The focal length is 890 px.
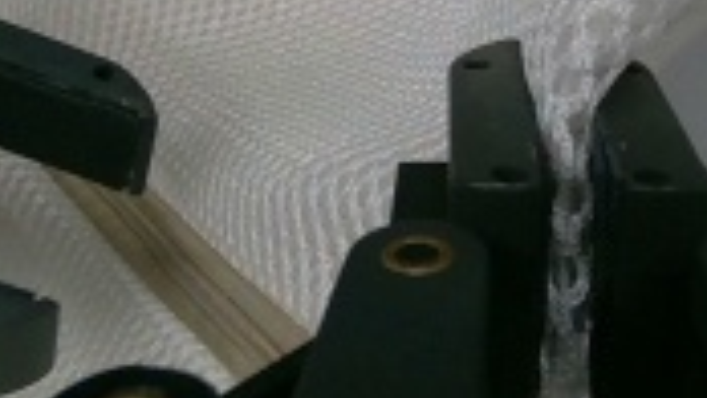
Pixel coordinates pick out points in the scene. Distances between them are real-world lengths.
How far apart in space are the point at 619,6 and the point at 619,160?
0.086ft

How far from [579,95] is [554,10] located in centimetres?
1.8

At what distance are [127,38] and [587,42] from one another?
158 millimetres

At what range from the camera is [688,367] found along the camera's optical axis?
0.250 ft

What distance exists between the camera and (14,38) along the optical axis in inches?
5.83

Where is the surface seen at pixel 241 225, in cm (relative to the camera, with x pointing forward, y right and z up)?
(19.6, -2.3, -0.5)

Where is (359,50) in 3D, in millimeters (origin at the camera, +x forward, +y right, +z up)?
(206, 2, 35)

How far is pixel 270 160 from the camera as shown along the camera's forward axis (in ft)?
0.660

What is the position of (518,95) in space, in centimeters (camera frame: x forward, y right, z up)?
(9.5, 1.8, 1.1)

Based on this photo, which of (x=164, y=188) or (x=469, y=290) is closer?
(x=469, y=290)

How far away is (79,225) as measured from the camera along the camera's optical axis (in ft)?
0.701

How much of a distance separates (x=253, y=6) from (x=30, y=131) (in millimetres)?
78

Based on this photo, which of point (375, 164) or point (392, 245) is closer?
point (392, 245)

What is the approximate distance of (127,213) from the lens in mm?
209

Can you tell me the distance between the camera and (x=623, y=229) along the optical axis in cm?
7.6

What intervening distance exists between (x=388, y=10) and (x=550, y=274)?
0.129 meters

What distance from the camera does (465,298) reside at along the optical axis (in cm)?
6.8

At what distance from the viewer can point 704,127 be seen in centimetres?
16.6

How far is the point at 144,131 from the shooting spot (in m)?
0.148

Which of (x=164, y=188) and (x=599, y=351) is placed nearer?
(x=599, y=351)

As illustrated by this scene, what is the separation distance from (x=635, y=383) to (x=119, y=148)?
0.099 metres
